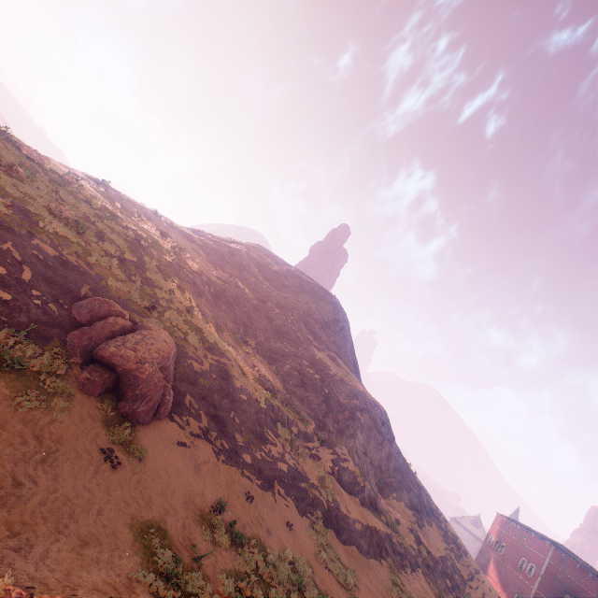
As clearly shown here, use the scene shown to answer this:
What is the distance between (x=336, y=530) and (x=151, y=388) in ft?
45.7

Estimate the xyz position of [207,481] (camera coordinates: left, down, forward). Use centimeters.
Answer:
(367, 736, 1205)

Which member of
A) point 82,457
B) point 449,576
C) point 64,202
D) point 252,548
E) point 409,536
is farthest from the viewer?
point 449,576

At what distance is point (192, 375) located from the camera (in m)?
15.9

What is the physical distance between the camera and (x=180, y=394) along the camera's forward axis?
566 inches

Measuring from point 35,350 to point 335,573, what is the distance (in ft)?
51.1

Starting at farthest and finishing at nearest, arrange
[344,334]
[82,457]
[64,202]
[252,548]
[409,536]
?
[344,334] > [409,536] > [64,202] > [252,548] > [82,457]

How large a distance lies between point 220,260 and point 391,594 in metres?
33.7

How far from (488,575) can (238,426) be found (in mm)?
58534

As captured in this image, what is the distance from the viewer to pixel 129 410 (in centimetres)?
1116

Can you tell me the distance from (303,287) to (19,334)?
43.0 m

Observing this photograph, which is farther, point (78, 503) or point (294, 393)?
point (294, 393)

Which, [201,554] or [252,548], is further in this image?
[252,548]

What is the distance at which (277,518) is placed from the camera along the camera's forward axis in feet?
46.3

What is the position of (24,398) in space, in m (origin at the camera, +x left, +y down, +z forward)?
(7.86, 2.85, 8.57)

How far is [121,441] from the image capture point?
1007cm

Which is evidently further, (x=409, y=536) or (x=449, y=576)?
(x=449, y=576)

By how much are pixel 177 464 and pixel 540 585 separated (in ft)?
180

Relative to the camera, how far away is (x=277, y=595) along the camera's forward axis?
9.45 meters

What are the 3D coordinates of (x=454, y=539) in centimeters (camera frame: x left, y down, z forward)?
(-1777, 2749, 3416)

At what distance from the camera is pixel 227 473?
44.6 ft

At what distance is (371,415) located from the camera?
110ft

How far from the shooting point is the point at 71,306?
487 inches
